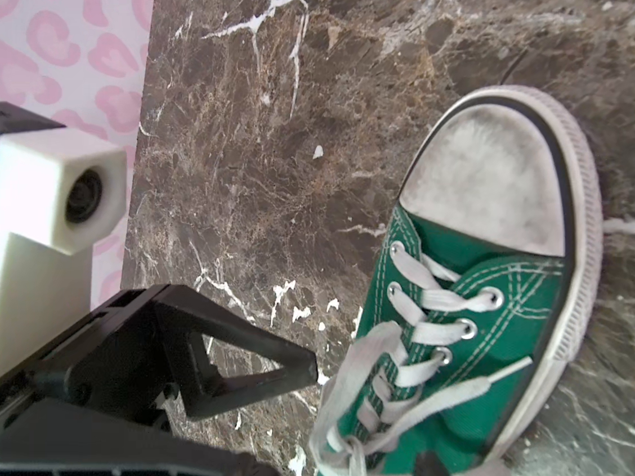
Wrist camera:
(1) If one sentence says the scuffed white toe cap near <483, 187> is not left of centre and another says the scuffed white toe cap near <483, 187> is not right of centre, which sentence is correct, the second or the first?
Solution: the first
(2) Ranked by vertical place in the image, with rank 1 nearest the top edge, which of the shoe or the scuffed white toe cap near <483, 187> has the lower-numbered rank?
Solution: the scuffed white toe cap
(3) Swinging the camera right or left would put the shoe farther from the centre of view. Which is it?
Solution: left
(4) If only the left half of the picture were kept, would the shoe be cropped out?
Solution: yes
